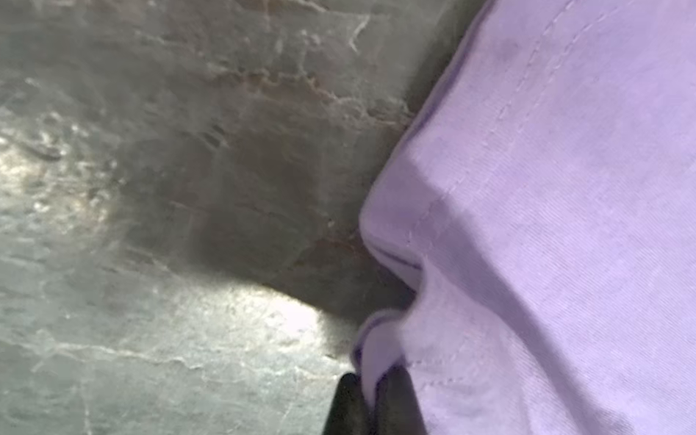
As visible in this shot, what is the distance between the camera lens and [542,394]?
0.135 meters

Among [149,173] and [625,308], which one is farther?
[625,308]

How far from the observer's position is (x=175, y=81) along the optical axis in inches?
3.20

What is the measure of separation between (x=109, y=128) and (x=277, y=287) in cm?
4.3

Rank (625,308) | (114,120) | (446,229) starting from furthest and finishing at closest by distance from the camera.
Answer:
(625,308), (446,229), (114,120)

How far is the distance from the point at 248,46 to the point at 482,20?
4.2 centimetres

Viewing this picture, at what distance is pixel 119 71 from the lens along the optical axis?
3.10 inches

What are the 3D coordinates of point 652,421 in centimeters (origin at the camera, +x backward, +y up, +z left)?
(-15.1, -5.4, -8.9)

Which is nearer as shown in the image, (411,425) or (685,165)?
(411,425)

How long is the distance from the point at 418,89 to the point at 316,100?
0.064ft

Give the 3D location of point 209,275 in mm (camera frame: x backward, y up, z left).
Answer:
(-101, -10, 27)

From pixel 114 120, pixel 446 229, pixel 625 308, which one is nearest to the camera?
pixel 114 120

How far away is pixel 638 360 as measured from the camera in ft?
0.450

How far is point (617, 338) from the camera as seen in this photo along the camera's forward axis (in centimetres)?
13.1

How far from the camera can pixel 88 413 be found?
11.1 centimetres

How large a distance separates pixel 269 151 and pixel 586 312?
8.7cm

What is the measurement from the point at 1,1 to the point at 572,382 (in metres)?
0.145

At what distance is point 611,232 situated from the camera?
0.115m

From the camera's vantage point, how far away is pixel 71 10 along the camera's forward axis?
73 millimetres

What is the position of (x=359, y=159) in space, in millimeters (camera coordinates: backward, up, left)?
(-96, 11, -2)

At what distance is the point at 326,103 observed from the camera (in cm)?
8.9

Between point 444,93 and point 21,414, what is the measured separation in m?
0.101

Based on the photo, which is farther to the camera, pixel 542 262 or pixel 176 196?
pixel 542 262
